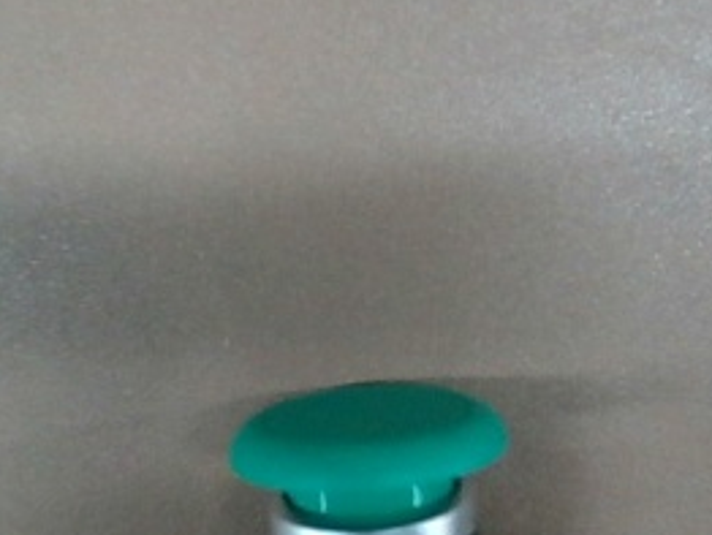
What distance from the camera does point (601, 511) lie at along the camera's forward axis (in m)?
0.162

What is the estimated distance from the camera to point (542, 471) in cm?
16.3

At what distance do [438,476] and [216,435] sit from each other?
0.146 ft

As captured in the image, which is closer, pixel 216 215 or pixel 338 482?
pixel 338 482

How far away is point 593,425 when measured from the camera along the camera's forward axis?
161 mm

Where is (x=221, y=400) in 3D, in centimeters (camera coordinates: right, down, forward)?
(-2.1, 2.1, 16.8)

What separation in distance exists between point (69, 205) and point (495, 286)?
6.7 cm

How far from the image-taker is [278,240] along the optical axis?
165 mm

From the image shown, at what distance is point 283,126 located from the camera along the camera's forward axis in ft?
0.536

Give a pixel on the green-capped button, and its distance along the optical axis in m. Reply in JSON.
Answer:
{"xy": [370, 438], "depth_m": 0.142}

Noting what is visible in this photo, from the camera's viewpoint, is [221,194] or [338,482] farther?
[221,194]

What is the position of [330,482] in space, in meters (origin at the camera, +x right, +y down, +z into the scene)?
(-0.003, 0.028, 0.138)

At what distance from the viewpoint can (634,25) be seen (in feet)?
0.510

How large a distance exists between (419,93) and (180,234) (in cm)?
4.3

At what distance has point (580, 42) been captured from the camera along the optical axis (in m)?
0.157

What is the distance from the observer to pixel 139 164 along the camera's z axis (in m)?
0.166
